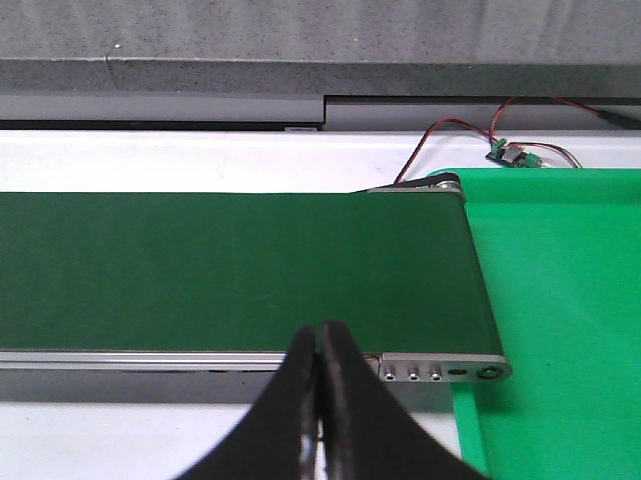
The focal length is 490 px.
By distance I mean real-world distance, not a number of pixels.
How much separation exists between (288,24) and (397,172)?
0.21 meters

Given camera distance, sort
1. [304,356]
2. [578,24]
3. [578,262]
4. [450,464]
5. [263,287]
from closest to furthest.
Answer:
[450,464], [304,356], [263,287], [578,262], [578,24]

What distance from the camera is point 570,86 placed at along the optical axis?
513 millimetres

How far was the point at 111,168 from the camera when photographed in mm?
540

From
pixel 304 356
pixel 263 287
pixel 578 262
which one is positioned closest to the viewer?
pixel 304 356

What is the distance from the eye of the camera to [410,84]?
1.708 feet

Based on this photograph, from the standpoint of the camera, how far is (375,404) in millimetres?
78

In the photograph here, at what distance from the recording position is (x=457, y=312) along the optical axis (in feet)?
1.06

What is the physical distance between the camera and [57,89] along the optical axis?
536 mm

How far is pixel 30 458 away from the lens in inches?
12.91

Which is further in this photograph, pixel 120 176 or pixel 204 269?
pixel 120 176

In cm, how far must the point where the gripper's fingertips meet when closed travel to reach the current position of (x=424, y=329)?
21.2

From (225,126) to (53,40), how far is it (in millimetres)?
204

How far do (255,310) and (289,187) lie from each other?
8.27 inches

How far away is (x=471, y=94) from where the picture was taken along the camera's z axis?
1.729 ft

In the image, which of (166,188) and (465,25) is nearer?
(166,188)

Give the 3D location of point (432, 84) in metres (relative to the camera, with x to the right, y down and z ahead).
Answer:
(0.121, -0.151, 0.519)

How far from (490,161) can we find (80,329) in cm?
42.6

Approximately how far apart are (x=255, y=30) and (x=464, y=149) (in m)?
0.27

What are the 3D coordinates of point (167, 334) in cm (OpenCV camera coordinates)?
(-9.6, 6.8, 31.7)

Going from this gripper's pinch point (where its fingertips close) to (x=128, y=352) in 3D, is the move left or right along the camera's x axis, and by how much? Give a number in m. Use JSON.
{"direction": "left", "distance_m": 0.121}

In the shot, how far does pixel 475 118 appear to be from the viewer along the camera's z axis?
1.868 ft

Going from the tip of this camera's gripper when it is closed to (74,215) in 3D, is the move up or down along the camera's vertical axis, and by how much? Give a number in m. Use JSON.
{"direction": "up", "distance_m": 0.042}

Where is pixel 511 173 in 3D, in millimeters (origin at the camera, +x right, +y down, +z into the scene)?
(186, -53, 475)

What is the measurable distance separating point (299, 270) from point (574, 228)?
27.5 centimetres

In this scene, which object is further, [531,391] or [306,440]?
[531,391]

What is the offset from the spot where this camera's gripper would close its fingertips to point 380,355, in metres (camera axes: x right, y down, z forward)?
(0.036, 0.046, 0.188)
